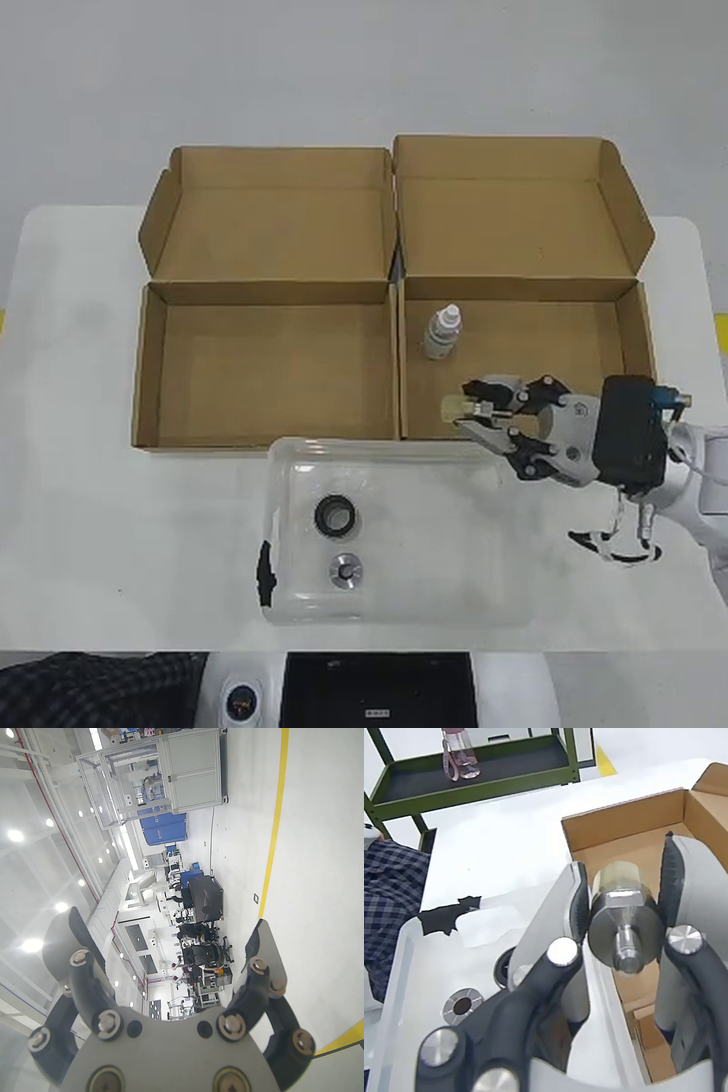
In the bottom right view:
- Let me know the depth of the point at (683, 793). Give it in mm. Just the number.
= 499
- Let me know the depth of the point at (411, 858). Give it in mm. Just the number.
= 789
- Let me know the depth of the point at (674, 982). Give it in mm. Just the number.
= 88
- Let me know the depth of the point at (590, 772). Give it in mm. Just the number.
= 2002
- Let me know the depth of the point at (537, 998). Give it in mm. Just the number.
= 84
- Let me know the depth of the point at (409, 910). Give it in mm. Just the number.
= 737
